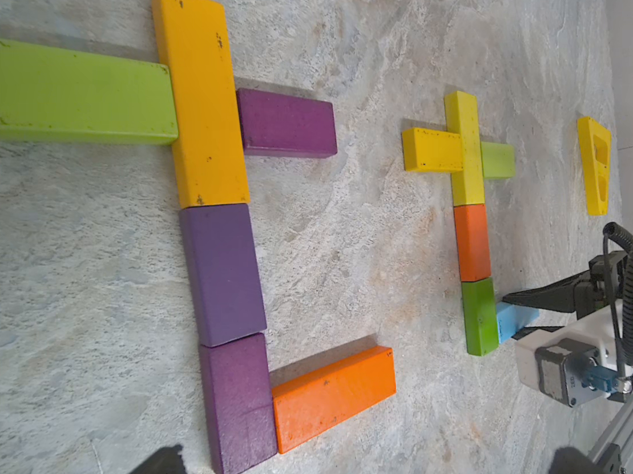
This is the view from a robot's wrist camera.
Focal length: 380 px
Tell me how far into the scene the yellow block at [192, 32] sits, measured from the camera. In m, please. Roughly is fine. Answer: around 0.17 m
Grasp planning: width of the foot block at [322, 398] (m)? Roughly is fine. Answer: around 0.03 m
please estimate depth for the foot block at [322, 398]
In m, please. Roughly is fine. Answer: around 0.21 m
